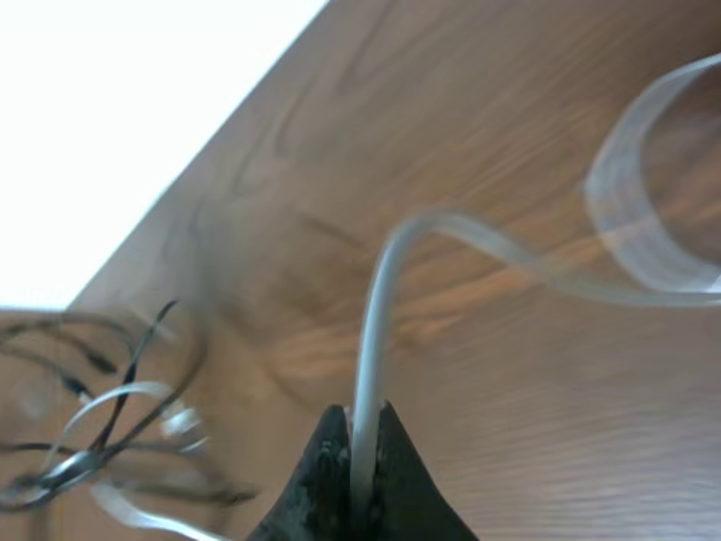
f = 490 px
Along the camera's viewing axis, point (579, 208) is 289 mm out.
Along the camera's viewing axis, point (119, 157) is 638 mm out.
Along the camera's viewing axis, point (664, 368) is 251 mm out.
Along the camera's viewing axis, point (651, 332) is 257 mm out.
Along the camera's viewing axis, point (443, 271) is 351 mm out.
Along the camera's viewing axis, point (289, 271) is 477 mm out.
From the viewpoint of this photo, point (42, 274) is 900 mm away.
